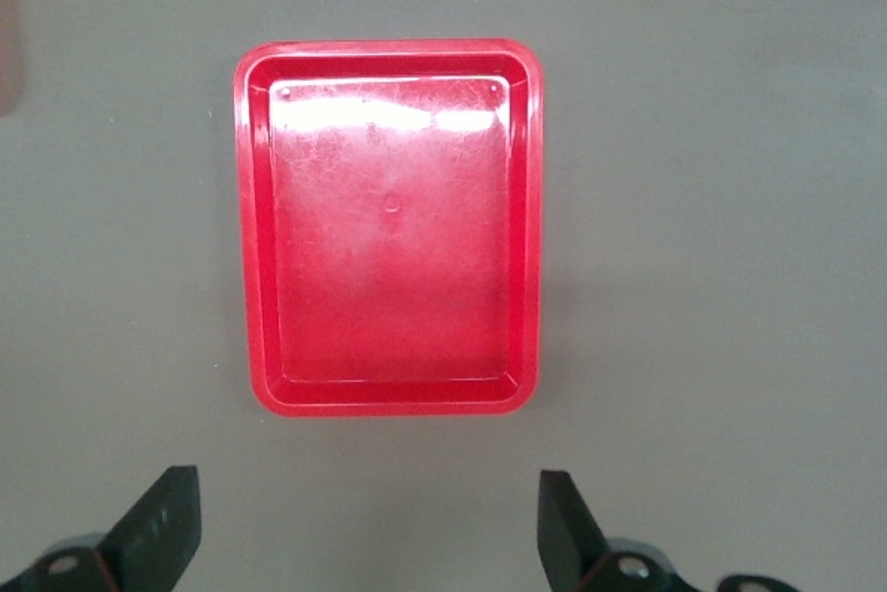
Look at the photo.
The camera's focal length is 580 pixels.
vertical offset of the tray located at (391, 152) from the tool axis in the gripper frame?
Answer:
12.7 cm up.
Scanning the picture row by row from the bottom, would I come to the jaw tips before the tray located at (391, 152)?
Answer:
Yes.
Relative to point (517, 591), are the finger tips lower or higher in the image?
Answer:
Higher.
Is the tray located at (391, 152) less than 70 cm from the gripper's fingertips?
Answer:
Yes.
